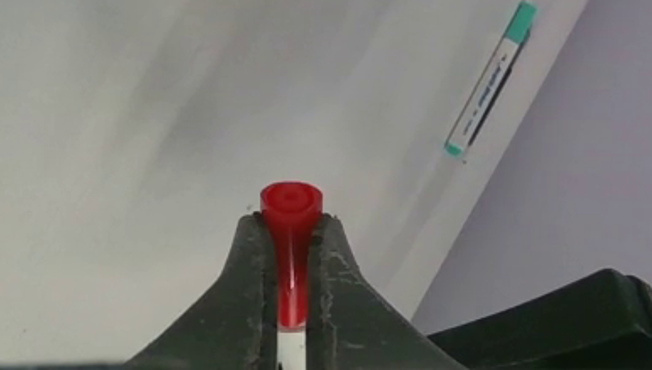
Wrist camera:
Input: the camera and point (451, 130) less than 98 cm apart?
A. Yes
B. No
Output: A
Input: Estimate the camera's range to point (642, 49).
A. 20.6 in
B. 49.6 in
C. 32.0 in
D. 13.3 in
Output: C
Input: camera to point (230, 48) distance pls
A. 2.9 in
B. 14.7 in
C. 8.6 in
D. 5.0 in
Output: C
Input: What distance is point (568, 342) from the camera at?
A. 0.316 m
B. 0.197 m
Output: B
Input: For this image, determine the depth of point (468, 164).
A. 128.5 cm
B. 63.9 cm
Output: B
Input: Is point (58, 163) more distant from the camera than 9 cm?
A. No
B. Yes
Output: B
